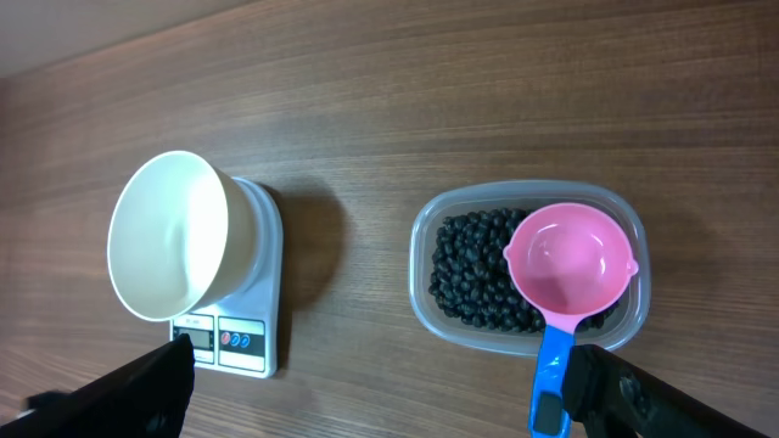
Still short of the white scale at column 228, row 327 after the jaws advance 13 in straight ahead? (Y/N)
N
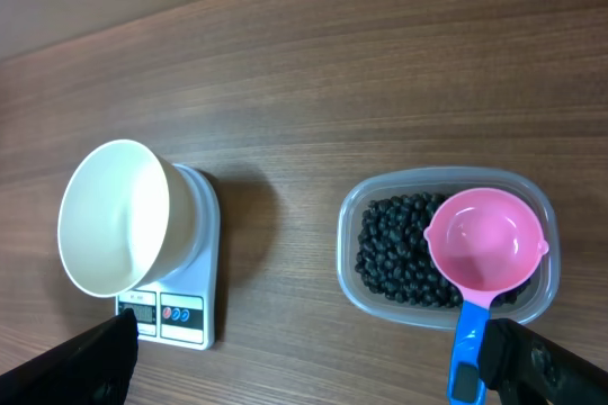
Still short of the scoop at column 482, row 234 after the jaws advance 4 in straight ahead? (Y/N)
Y
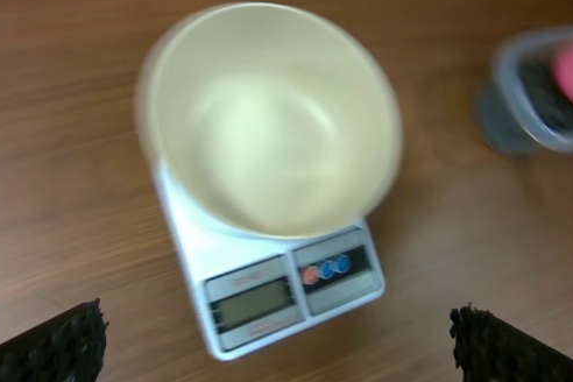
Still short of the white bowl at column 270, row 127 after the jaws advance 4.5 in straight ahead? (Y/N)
Y
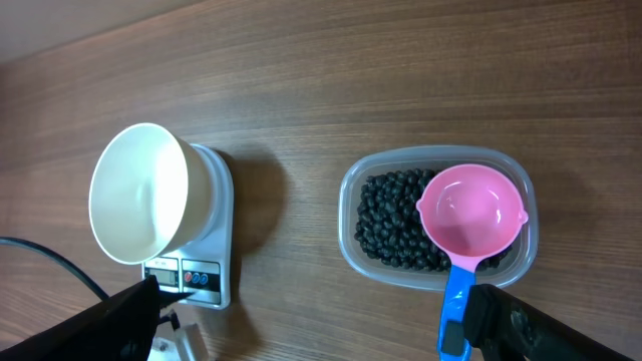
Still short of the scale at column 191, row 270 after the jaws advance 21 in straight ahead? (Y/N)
N
